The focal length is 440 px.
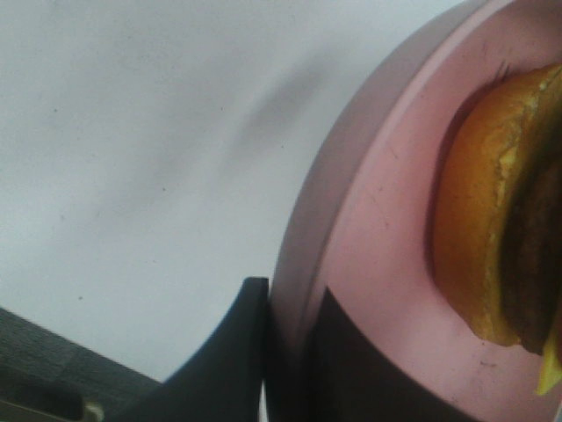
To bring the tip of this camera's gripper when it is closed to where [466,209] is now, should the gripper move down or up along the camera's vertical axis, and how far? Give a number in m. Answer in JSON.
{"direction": "up", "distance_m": 0.026}

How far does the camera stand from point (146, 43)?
21.2cm

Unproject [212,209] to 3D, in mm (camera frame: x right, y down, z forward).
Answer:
(-39, 9, 251)

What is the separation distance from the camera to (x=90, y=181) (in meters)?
0.212

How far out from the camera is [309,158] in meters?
0.281

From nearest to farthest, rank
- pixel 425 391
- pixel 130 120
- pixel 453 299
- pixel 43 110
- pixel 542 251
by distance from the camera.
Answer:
pixel 425 391 → pixel 542 251 → pixel 453 299 → pixel 43 110 → pixel 130 120

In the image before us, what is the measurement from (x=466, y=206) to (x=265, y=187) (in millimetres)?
144

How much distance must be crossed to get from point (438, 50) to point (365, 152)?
2.6 centimetres

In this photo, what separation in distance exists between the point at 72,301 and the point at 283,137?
14.5 cm

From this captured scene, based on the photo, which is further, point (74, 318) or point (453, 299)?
point (74, 318)

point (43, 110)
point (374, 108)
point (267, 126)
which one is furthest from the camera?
point (267, 126)

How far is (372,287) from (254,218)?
136 millimetres

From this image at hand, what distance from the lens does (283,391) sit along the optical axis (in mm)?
90

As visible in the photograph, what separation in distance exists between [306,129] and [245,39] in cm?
6.6

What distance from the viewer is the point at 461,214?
0.469 ft

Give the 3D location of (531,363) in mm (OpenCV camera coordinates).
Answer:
(99, 67, 175)

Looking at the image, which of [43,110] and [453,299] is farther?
[43,110]

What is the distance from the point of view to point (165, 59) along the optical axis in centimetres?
21.8

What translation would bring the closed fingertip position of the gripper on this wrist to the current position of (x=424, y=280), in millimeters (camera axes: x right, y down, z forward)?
(51, 0, 36)

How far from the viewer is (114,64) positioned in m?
0.206

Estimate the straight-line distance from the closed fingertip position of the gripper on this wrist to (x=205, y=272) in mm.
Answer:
146

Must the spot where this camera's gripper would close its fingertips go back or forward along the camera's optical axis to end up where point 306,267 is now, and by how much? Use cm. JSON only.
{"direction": "back", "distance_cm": 3.2}

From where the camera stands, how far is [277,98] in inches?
10.15

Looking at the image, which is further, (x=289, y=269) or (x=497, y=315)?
(x=497, y=315)

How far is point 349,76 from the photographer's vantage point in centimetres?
28.3

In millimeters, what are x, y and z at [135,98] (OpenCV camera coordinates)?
(-71, -47, 215)

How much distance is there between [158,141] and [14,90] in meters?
0.065
